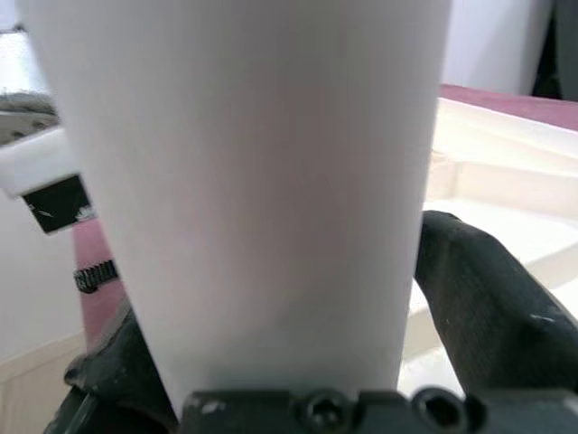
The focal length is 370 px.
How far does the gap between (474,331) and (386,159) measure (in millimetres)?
37

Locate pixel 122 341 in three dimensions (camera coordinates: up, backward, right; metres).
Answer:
(-0.022, -0.062, -0.029)

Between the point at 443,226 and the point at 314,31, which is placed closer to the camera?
the point at 314,31

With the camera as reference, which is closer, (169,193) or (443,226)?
(169,193)

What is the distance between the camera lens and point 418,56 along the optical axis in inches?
1.89

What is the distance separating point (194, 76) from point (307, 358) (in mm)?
46

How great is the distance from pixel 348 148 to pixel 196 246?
0.026 meters

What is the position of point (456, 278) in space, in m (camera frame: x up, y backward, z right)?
(-0.013, -0.069, 0.032)

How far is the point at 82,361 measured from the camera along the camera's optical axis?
0.062 metres

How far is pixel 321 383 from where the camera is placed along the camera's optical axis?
63 millimetres

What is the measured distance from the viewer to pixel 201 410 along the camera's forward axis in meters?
0.051

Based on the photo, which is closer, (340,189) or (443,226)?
(340,189)

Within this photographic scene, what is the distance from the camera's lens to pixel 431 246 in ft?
0.257

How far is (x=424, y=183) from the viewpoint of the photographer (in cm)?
5.9

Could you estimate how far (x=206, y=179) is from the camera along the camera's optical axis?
50mm

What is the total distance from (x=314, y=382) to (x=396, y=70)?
0.051 metres

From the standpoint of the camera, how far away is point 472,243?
7.0cm

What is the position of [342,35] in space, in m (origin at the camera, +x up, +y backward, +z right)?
(0.021, -0.044, 0.006)

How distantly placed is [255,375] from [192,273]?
0.81 inches

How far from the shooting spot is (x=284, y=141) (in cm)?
4.8

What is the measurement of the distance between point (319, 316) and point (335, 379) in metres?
0.014
